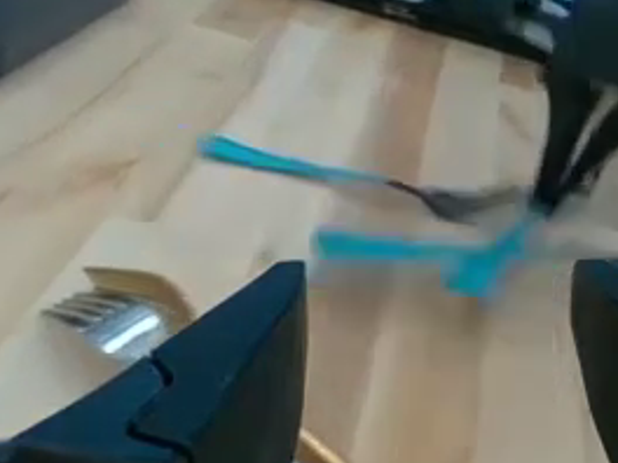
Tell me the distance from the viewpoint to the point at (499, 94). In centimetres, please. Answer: 52.3
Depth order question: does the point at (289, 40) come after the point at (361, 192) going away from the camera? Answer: yes
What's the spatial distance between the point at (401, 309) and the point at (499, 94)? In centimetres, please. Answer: 24.9
